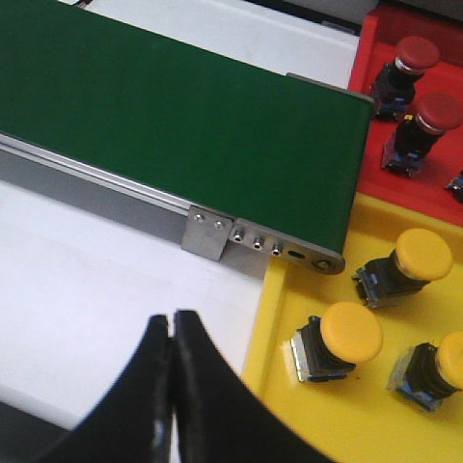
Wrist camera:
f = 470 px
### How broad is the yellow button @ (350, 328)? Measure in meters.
approx. 0.038 m

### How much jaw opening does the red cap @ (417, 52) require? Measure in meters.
approx. 0.036 m

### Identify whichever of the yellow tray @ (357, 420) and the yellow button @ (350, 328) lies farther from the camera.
the yellow tray

